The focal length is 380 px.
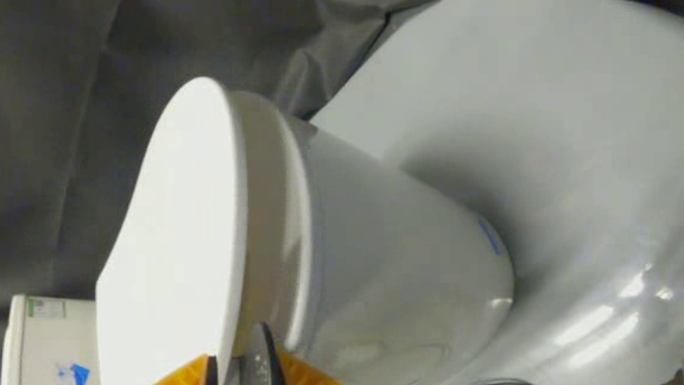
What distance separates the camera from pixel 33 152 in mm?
709

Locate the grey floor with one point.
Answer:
[612, 163]

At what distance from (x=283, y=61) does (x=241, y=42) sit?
5.05 inches

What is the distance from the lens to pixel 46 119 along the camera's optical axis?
2.240ft

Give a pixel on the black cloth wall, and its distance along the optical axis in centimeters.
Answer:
(6,125), 62.4 centimeters

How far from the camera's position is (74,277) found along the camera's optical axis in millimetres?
1013

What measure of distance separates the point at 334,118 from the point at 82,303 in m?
0.749

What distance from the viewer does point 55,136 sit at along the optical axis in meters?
0.721

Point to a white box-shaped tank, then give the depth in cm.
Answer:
(48, 377), 36.0 cm

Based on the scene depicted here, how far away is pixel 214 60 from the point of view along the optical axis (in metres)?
0.829

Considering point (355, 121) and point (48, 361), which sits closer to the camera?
point (48, 361)

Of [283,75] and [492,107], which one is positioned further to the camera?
[283,75]

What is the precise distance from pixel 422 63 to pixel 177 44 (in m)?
0.545

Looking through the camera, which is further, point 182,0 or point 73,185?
point 73,185

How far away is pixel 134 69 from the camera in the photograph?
741mm

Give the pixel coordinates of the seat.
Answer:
(273, 209)

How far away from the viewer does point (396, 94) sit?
0.800 m

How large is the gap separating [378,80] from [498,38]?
1.079 ft

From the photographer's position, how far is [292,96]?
0.979 metres

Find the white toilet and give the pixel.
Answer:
(410, 269)

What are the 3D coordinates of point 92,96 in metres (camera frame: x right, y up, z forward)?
(-0.561, 0.266, 0.721)

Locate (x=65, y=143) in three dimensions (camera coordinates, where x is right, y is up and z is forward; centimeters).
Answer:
(-66.0, 14.8, 74.8)
